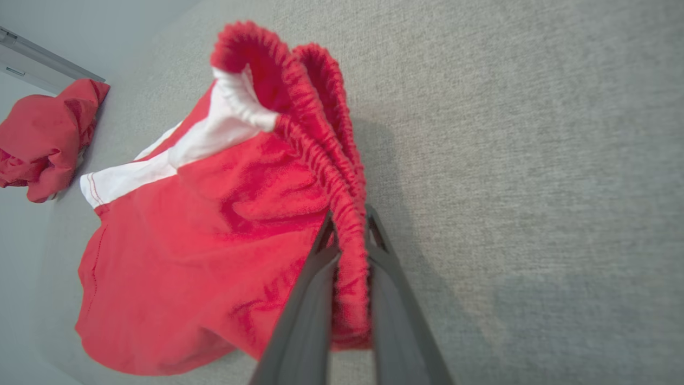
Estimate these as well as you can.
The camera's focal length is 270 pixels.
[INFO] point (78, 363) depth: 27 centimeters
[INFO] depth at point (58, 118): 33 centimeters
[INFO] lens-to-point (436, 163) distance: 12 centimeters
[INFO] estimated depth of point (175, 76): 28 centimeters
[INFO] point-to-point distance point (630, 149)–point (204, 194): 19 centimeters
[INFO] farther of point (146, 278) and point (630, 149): point (146, 278)
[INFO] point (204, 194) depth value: 15 centimeters
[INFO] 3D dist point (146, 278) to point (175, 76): 21 centimeters
